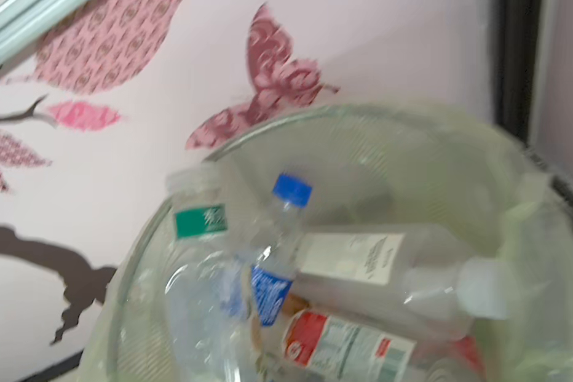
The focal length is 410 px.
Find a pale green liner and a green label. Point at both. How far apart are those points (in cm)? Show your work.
Pale green liner: pixel (555, 258), depth ≈ 17.9 cm
Green label: pixel (201, 221), depth ≈ 29.5 cm
Gap in the image plane ≈ 16.3 cm
Depth gap = 29.5 − 17.9 = 11.6 cm
Straight-line distance = √(gap in the image plane² + depth gap²) = √(16.3² + 11.6²) = 20.0 cm
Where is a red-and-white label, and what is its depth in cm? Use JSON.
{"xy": [343, 350], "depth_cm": 29.9}
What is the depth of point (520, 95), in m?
0.490
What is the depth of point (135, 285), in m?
0.307
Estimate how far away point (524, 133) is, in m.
0.533
